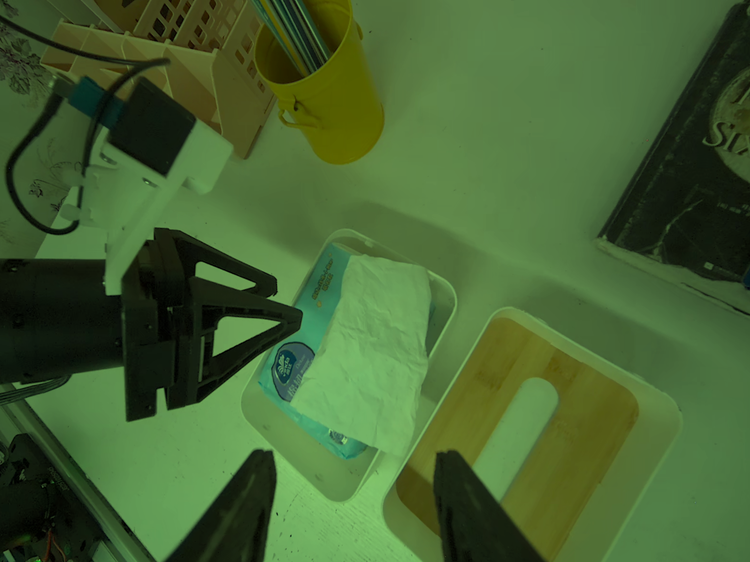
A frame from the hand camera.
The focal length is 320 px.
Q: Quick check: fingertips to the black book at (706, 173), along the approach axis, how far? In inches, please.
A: Looks like 7.6 in.
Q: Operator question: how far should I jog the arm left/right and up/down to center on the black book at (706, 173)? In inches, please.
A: 10.6 in right and 2.0 in up.
